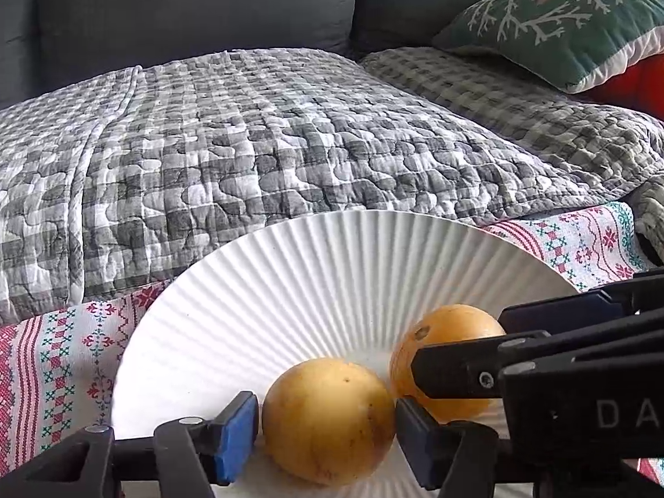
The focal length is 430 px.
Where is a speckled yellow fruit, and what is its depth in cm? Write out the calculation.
Pixel: (328, 412)
Edge pixels: (264, 399), (391, 442)
Apparent size = sqrt((391 - 264)**2 + (442 - 399)**2) = 134 px
Actual size ~ 4.7 cm
Depth = focal length * actual size / apparent size = 430 * 4.7 / 134 = 15.1 cm
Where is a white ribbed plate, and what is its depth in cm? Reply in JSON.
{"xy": [331, 284], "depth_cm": 21.9}
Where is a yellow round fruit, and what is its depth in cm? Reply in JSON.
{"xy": [450, 323], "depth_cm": 16.1}
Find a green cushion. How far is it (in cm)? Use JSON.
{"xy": [579, 22], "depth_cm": 33.2}
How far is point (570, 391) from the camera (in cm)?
7.2
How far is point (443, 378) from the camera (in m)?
0.14
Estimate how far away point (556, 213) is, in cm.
27.6
